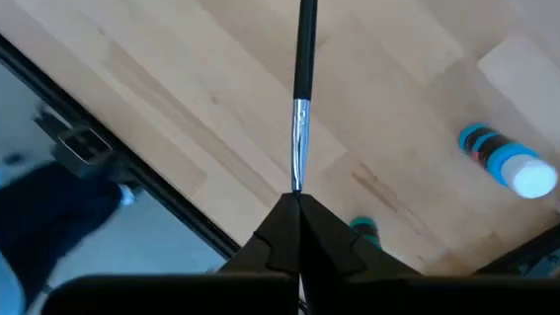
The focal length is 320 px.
Compared with the surface at 526,16, the surface at 1,36 is farther from the lens by 8 cm.
Judging by eye, the surface at 402,210 is 36 cm from the camera.
The z-distance from the camera to the surface at 326,163 is 36 cm.
The camera sees the surface at 132,8 at a depth of 33 cm.
